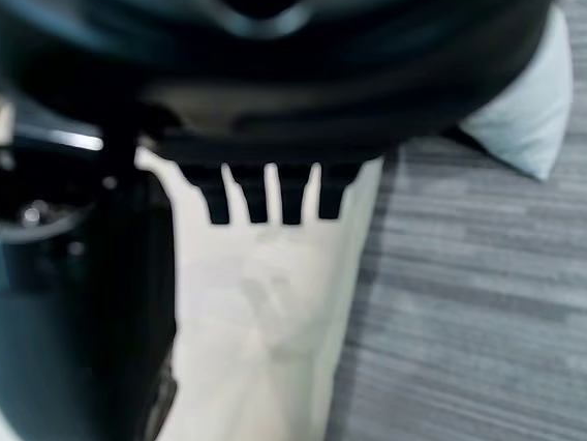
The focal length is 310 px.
Q: Compute the depth of the spot at 74,294 in camera coordinates.
A: 2.7 inches
Q: Between the spot at 165,203 and the spot at 36,214, which is nearer the lens?
A: The spot at 36,214
Q: Of the spot at 405,53 and the spot at 127,395, which lies nearer to the camera?
A: The spot at 405,53
Q: Estimate the camera's range to the spot at 585,208.
A: 22.0 inches
Q: Estimate depth: the spot at 584,168.
A: 23.2 inches
Q: How long would a straight line from the spot at 585,208 to the spot at 584,168 be?
A: 3.4 inches
